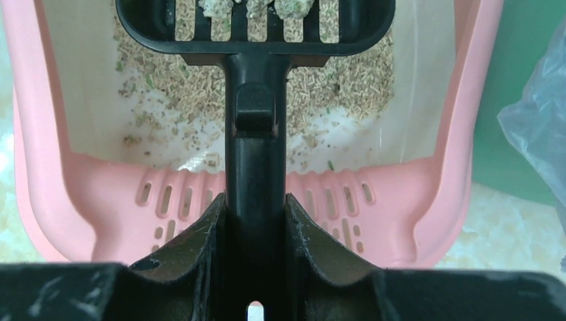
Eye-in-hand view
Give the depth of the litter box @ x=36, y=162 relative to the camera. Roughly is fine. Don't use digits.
Sixteen centimetres
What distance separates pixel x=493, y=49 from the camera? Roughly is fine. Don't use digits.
Nineteen centimetres
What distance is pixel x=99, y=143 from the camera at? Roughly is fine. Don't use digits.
Twenty-five centimetres
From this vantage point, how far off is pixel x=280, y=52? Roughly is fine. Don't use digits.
Twelve centimetres
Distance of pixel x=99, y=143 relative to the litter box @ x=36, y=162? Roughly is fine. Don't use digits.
Ten centimetres
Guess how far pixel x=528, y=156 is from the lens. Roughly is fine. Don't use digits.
Fifteen centimetres
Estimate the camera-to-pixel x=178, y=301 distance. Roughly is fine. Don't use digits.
Five centimetres
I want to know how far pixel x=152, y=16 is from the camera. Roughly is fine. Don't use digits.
Thirteen centimetres
